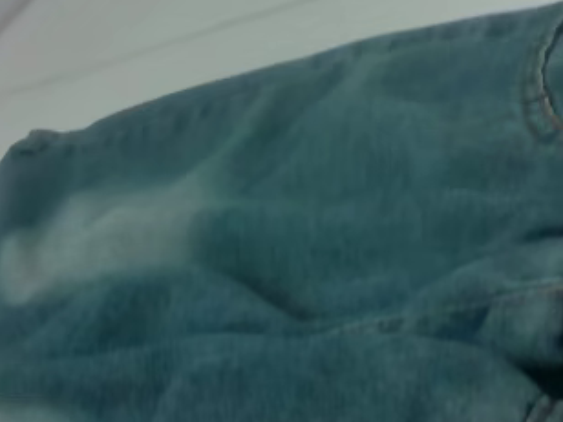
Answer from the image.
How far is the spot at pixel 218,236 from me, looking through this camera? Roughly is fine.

~42 centimeters

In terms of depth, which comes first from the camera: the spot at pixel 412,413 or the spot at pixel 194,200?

the spot at pixel 412,413

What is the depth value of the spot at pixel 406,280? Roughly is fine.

~34 centimeters

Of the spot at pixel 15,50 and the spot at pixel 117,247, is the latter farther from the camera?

no

